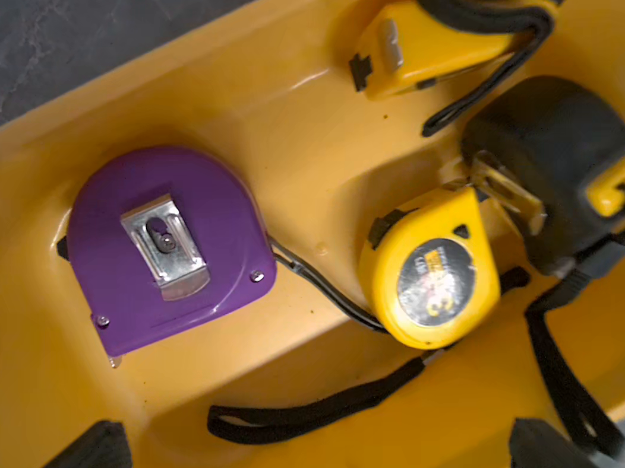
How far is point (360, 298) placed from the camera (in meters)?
0.192

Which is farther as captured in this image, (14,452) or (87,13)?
(87,13)

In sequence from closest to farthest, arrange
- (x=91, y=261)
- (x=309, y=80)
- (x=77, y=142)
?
(x=77, y=142), (x=91, y=261), (x=309, y=80)

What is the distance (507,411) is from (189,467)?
0.474 ft

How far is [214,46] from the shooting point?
10.4cm

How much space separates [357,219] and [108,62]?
0.394ft

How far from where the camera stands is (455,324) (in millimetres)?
173

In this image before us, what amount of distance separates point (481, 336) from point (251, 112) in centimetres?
14.4

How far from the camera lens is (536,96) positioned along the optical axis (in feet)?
0.472

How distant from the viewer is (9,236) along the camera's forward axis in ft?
0.479

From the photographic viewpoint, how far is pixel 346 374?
0.652ft

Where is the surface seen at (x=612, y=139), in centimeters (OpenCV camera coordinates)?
(9.9, -2.9, 13.1)

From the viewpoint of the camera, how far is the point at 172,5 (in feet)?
0.508

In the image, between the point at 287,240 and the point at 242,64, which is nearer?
the point at 242,64

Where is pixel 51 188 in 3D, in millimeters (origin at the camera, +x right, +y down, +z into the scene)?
(-95, -15, 144)

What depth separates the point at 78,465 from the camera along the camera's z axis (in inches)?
3.35

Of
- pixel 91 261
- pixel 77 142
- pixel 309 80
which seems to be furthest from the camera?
pixel 309 80

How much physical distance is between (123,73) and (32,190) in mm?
62

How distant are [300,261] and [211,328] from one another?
5.0 cm

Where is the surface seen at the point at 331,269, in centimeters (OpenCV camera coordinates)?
(0.9, 1.5, 18.7)

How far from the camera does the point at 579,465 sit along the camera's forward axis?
0.236 feet

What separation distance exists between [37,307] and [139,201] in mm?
62
